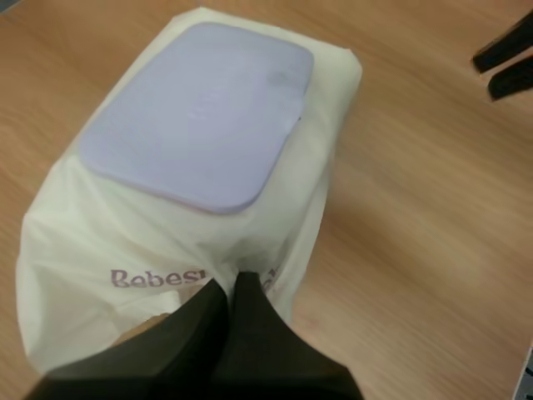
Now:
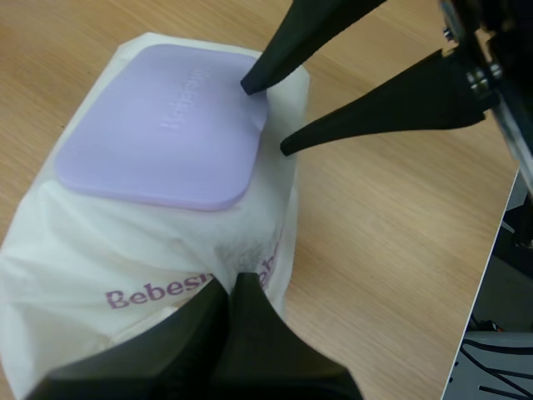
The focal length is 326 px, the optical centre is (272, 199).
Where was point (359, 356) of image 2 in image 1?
[418, 358]
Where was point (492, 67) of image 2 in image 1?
out of view
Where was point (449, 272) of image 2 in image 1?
[517, 274]
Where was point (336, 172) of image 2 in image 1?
[394, 165]
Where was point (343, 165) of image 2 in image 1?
[401, 157]
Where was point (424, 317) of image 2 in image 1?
[489, 321]
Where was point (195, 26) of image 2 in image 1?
[246, 12]
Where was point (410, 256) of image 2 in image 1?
[474, 255]
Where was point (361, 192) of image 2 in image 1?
[420, 186]
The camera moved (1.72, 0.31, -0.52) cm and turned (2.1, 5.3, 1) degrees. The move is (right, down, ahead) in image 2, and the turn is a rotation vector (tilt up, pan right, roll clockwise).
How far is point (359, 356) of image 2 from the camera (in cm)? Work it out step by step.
Same point in image 1: (418, 358)
Lens distortion: small
Without the rotation = (418, 358) rotated by (-2.1, -5.3, -1) degrees = (388, 365)
Parallax in x = 388 - 359 = 29 px
Pixels from centre = 388 - 272 = 116 px
Depth = (focal length * move right - pixels from centre * move ahead) / parallax = (326 * 1.72 - 116 * (-0.52)) / 29 = (560.72 - (-60.32)) / 29 = 621.04 / 29 = 21.4 cm
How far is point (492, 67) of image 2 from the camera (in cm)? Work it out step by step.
Same point in image 1: out of view, so can't triangulate
Depth by eye ≈ 9.6 cm
